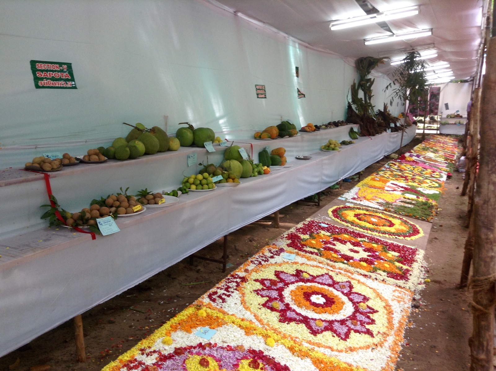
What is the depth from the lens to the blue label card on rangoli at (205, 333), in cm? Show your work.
Opposite edges: (195, 334), (216, 330)
True size parallel to the image plane ~ 15.3 cm
Size in the image = sqrt((216 - 195)**2 + (334 - 330)**2) = 21 px
Focal length ~ 330 px
Depth = focal length * true size / size in the image = 330 * 15.3 / 21 = 240.4 cm
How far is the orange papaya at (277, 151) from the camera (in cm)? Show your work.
Opposite edges: (270, 152), (285, 152)
True size parallel to the image plane ~ 22.3 cm
Size in the image = 285 - 270 = 15 px
Depth = focal length * true size / size in the image = 330 * 22.3 / 15 = 490.6 cm
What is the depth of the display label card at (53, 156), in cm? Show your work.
Opposite edges: (43, 156), (61, 154)
True size parallel to the image plane ~ 13.9 cm
Size in the image = sqrt((61 - 43)**2 + (156 - 154)**2) = 18 px
Depth = focal length * true size / size in the image = 330 * 13.9 / 18 = 254.8 cm
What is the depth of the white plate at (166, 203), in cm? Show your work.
Opposite edges: (144, 206), (178, 199)
True size parallel to the image plane ~ 30.4 cm
Size in the image = sqrt((178 - 144)**2 + (206 - 199)**2) = 35 px
Depth = focal length * true size / size in the image = 330 * 30.4 / 35 = 286.6 cm
